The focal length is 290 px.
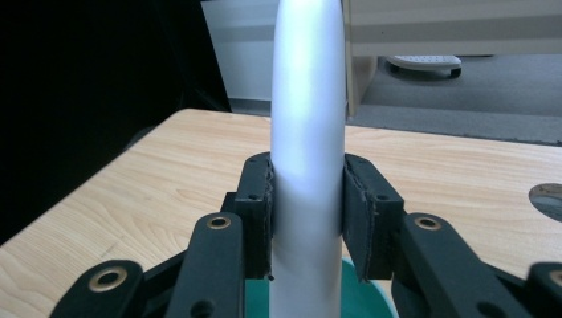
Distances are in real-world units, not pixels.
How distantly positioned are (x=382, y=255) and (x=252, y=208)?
0.118 ft

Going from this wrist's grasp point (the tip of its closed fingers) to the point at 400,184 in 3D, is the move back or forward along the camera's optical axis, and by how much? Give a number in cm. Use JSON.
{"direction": "forward", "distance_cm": 19.3}

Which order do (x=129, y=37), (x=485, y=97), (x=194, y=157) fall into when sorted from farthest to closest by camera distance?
1. (x=485, y=97)
2. (x=129, y=37)
3. (x=194, y=157)

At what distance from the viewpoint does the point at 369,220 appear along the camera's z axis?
0.242ft

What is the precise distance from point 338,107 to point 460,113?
4.964 ft

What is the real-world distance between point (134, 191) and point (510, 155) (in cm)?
45.1

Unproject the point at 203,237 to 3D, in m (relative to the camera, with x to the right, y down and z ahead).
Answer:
(-0.017, 0.018, 0.064)

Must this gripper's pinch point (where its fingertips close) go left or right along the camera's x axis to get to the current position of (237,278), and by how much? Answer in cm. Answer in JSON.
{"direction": "left", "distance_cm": 1.7}

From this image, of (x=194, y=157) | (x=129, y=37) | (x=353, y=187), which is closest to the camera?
(x=353, y=187)

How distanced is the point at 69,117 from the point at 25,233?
755 millimetres

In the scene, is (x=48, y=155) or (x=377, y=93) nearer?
(x=48, y=155)

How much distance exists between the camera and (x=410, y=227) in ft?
0.220

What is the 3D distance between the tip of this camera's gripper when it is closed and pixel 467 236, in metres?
0.210

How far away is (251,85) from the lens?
162.1 cm

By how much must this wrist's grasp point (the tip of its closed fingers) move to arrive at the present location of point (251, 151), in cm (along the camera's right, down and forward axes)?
(-4.9, -1.6, 28.8)

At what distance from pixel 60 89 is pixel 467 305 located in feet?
3.842

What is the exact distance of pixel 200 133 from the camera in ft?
1.533

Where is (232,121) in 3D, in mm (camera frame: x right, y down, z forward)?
(-80, -62, 480)

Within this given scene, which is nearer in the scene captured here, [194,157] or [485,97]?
[194,157]

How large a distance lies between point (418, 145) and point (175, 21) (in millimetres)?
1242

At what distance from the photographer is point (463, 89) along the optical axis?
4.897 ft

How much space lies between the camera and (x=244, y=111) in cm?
162.7

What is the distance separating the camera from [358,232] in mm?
80

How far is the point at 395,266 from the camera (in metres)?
0.074

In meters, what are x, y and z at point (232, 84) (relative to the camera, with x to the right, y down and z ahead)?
(-0.277, -0.432, 1.668)

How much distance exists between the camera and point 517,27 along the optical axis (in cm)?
102.5

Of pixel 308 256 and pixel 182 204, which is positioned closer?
pixel 308 256
